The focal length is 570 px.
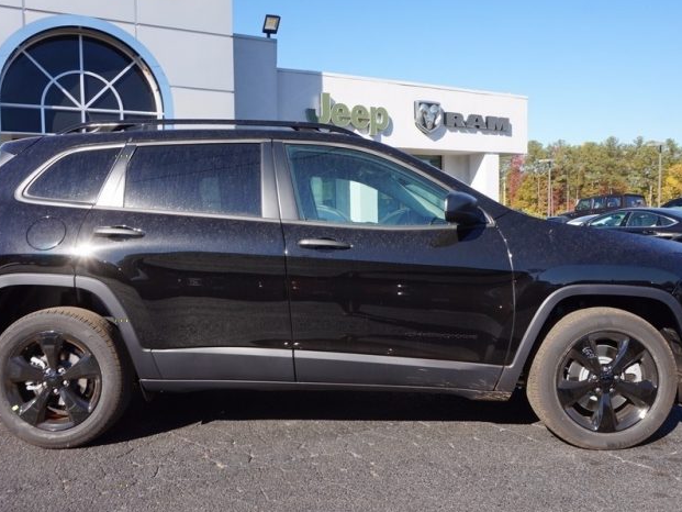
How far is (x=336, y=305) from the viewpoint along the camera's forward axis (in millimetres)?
3226

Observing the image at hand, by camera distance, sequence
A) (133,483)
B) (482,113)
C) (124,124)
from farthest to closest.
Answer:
(482,113), (124,124), (133,483)

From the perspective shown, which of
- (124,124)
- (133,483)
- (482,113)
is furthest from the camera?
(482,113)

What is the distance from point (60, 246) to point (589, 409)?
322cm

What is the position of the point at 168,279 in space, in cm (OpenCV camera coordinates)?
(-97, 13, 323)

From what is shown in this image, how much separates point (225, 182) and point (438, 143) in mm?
16921

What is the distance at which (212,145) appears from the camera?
3.50 meters

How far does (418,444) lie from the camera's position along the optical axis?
3.43m

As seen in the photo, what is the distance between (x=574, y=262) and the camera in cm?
327

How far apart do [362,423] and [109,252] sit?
6.28ft

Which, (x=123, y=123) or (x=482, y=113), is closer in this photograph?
(x=123, y=123)

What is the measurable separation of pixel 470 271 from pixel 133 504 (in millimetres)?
2112

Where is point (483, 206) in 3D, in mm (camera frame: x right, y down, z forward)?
(840, -294, 3393)

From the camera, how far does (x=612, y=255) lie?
331cm

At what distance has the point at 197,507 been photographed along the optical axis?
2.70 m

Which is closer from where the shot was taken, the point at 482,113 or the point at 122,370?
the point at 122,370

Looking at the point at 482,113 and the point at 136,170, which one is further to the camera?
the point at 482,113

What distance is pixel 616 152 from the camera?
7258 centimetres

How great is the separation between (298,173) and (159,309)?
113cm

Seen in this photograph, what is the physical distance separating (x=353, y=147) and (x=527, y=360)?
165 centimetres

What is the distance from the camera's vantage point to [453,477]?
301cm

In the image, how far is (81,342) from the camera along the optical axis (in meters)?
3.29

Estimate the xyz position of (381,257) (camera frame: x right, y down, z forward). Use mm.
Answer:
(228, 10, 3229)
